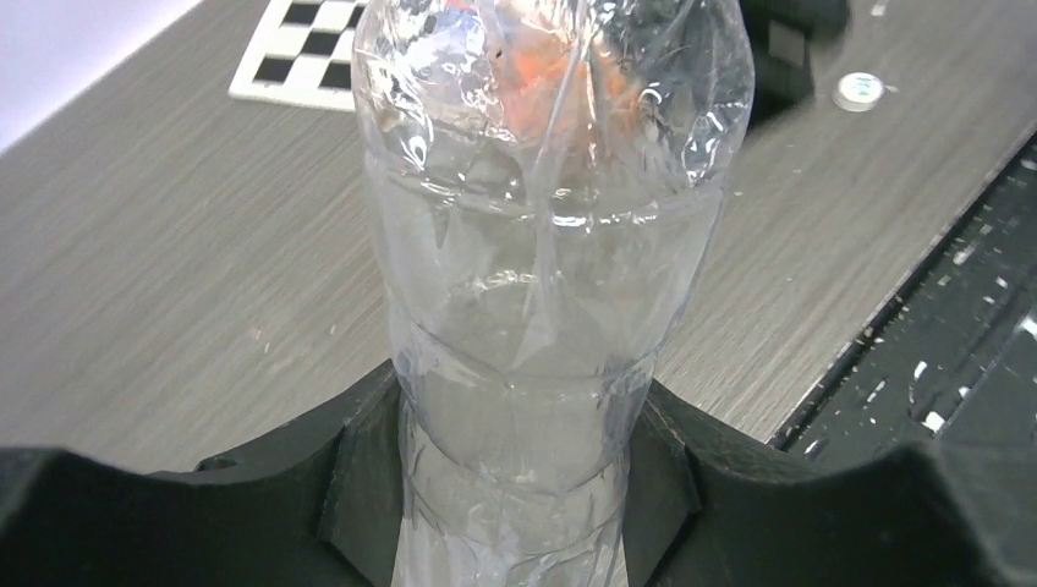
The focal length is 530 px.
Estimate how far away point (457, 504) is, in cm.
9.0
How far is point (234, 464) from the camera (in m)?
0.070
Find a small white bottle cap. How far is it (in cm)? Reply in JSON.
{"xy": [859, 91], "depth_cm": 42.4}
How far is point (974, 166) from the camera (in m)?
0.394
